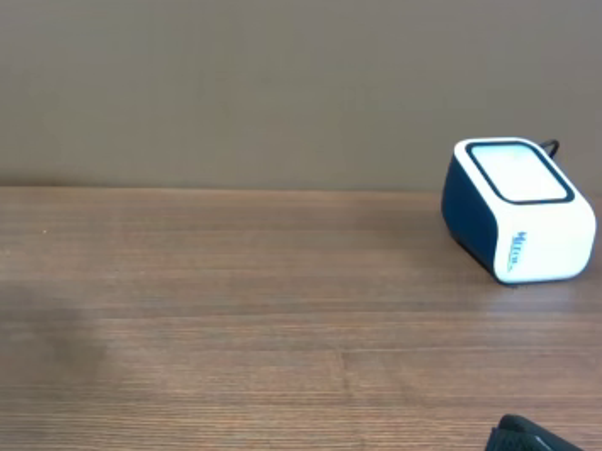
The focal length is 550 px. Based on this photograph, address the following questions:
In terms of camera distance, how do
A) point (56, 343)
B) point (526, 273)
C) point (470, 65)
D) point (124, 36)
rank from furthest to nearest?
point (470, 65)
point (124, 36)
point (526, 273)
point (56, 343)

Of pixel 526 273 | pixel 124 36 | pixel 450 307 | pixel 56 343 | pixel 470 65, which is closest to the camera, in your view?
pixel 56 343

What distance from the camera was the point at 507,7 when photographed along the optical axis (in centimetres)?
57.4

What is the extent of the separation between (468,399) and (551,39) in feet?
1.32

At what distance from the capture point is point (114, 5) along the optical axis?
1.719 ft

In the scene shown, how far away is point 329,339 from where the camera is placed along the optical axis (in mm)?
396

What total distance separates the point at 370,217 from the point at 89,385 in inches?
13.39

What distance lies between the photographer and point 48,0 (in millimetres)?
514

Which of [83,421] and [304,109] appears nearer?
[83,421]

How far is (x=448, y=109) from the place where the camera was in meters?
0.62

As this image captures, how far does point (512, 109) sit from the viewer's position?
2.051ft

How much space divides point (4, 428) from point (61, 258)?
0.19m

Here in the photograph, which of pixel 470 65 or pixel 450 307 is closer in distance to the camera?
pixel 450 307

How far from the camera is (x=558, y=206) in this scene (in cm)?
48.2

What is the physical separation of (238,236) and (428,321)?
0.19 metres

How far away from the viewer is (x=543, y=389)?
37.3cm

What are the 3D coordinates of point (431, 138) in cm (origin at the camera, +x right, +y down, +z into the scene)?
(13.8, -9.4, 63.0)

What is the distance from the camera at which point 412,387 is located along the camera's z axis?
1.189 ft

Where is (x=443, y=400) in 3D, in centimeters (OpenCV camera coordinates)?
(8.7, 11.0, 35.4)

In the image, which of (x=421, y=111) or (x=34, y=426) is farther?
(x=421, y=111)

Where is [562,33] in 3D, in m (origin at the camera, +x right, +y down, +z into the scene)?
(0.253, -0.189, 0.593)

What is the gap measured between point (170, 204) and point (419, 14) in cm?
31.0

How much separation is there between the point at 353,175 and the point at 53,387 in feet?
1.35
